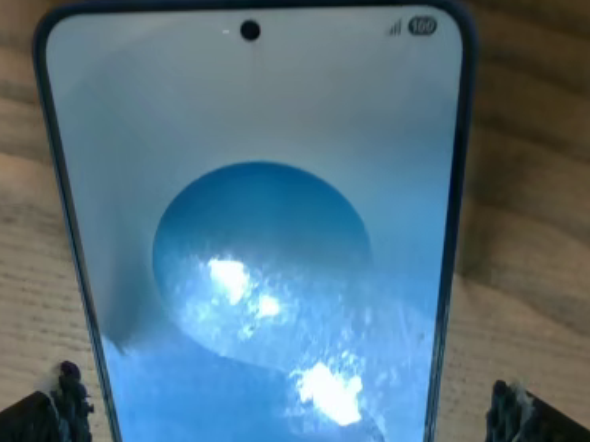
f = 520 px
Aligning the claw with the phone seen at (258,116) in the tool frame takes 0.5 cm to the left and 5.1 cm up.
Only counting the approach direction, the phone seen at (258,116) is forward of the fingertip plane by 1.9 cm.
